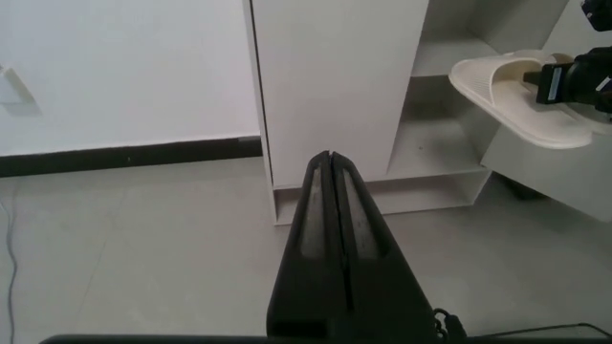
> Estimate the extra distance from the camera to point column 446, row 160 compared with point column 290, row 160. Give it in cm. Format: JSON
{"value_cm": 12.3}
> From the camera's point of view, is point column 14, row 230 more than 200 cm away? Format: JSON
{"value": false}
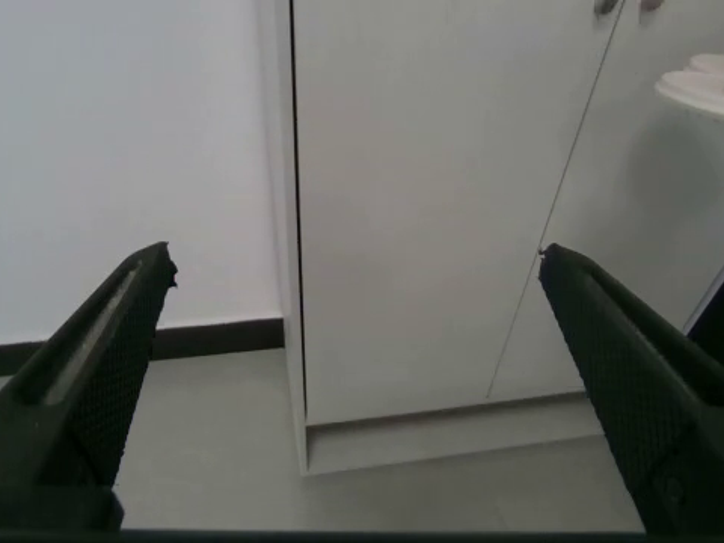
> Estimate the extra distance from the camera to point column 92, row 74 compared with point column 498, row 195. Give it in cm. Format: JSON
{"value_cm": 10.5}
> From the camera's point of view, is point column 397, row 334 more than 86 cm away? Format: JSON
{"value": false}
